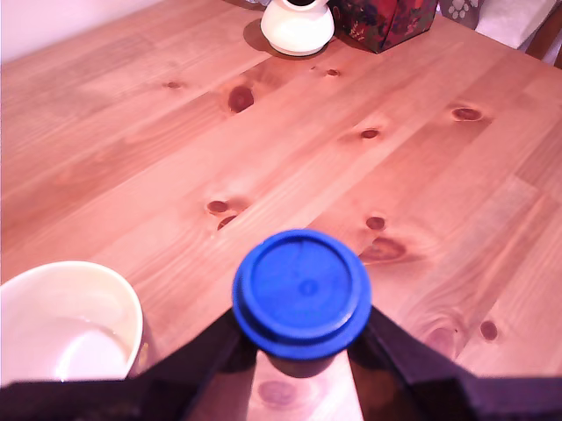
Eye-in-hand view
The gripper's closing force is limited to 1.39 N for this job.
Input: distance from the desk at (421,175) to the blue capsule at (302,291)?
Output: 11.5 inches.
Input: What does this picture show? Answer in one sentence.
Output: A dark gripper holds a small blue round-topped object above a wooden table, with a white bowl-like container at the left and a white pot-like object and a dark red patterned box at the back.
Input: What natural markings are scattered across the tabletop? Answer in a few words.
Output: Dark wood knots and grain
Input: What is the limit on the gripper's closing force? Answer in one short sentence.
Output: The closing force is limited to 1.39 N.
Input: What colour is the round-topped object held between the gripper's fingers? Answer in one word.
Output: Blue
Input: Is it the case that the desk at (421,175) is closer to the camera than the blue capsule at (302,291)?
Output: No.
